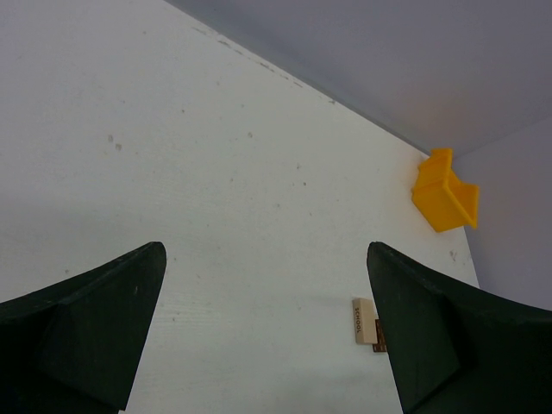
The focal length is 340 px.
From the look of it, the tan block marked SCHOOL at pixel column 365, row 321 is 0.465 metres from the camera.
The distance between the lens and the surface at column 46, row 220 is 0.277 metres.
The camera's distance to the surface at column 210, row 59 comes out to 0.465 metres.
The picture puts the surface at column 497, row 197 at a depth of 0.807 metres.
